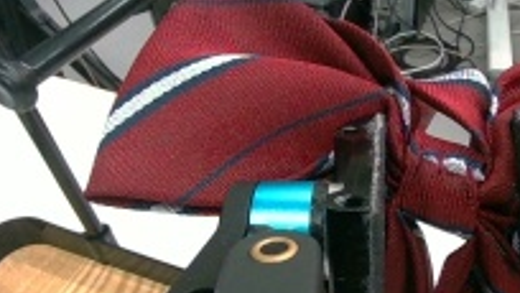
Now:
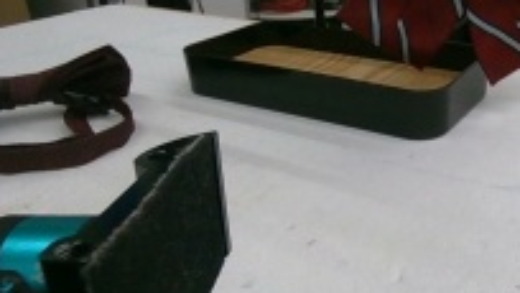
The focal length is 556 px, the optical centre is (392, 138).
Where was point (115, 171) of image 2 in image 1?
out of view
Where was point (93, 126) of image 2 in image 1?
out of view
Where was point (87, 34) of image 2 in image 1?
out of view
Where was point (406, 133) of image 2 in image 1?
out of view
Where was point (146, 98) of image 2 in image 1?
out of view
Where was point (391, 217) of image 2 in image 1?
out of view
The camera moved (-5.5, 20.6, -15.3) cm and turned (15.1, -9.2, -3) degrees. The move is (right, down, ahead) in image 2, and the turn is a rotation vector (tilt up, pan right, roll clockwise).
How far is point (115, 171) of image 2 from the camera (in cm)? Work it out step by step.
Match in image 1: out of view, so can't triangulate
Estimated depth ≈ 28.7 cm
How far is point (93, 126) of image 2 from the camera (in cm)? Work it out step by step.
Match in image 1: out of view, so can't triangulate
Estimated depth ≈ 34.1 cm
